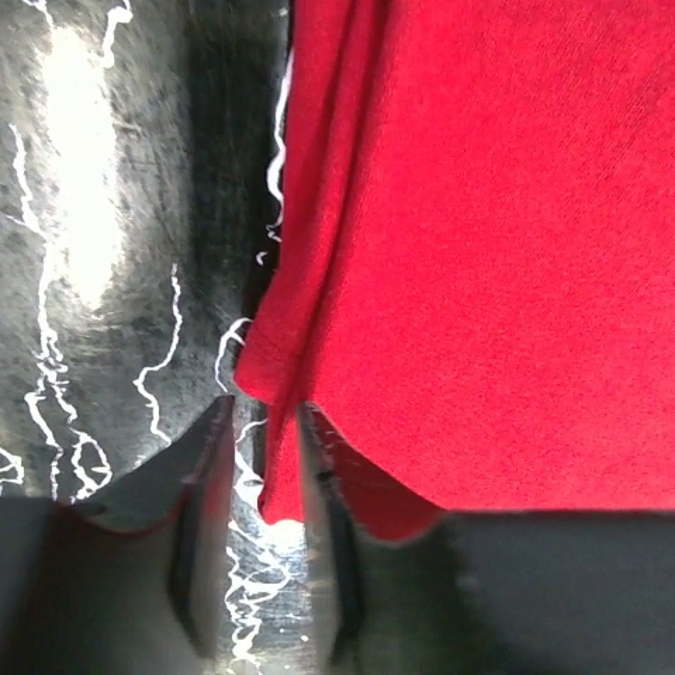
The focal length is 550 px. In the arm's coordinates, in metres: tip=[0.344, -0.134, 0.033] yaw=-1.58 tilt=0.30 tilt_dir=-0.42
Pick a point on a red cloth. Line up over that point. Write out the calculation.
Red cloth: at (494, 296)
Where the gripper would land: (264, 398)
Error right in the image ≈ 0.056 m
Error up in the image ≈ 0.035 m
Image right, in the arm's axes = (cos(yaw), sin(yaw)) = (cos(-1.58), sin(-1.58)) = (-0.009, -1.000)
Image up, in the arm's axes = (-sin(yaw), cos(yaw)) = (1.000, -0.009)
Move = error right × image right + error up × image up = 0.056 × (-0.009, -1.000) + 0.035 × (1.000, -0.009) = (0.034, -0.056) m
New position = tip + move = (0.344, -0.134) + (0.034, -0.056) = (0.378, -0.190) m
Distance to move = √(0.034² + (-0.056)²) = 0.066 m
Lined up before moving (within 0.02 m)? 0.066 ≥ 0.02, so no
